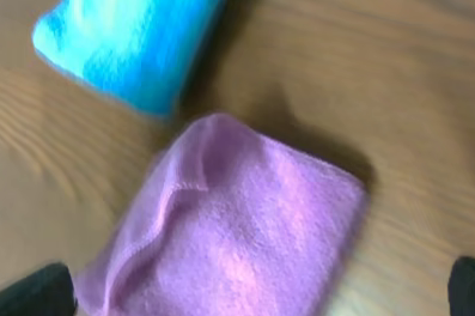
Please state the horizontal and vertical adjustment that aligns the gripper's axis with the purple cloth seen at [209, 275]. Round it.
Move 2 cm left and 9 cm down.

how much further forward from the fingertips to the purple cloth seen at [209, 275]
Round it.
That'd be 10 cm.

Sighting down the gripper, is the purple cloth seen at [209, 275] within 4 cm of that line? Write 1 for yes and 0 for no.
0

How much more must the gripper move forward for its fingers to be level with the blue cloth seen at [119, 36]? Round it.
Approximately 23 cm.

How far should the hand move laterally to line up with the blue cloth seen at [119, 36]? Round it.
10 cm left, roughly.

